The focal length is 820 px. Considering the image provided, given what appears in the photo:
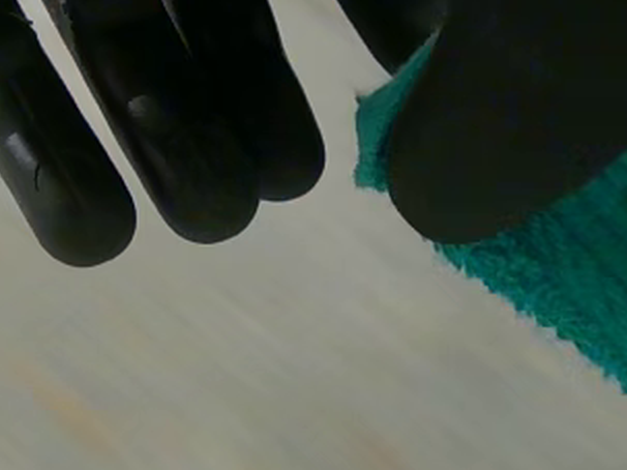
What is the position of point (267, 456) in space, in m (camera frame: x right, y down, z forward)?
(-0.029, 0.141, 0.515)

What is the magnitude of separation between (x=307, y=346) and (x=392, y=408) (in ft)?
0.22

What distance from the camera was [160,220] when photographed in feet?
1.88

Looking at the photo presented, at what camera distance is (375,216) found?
553 mm

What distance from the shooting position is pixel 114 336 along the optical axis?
55.3cm

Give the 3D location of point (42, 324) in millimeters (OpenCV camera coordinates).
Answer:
(-189, 62, 562)

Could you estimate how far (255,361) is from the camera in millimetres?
535

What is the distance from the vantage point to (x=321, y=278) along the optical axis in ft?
1.79

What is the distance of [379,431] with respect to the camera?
0.51 m

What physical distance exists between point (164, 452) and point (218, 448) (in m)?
0.04

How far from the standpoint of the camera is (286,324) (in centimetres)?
53.9

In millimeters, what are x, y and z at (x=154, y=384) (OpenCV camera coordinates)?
(-107, 100, 539)

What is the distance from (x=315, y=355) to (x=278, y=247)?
79 millimetres

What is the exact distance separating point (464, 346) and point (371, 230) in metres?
0.10

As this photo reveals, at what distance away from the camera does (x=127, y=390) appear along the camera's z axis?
54.0cm

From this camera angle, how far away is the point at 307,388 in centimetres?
52.4
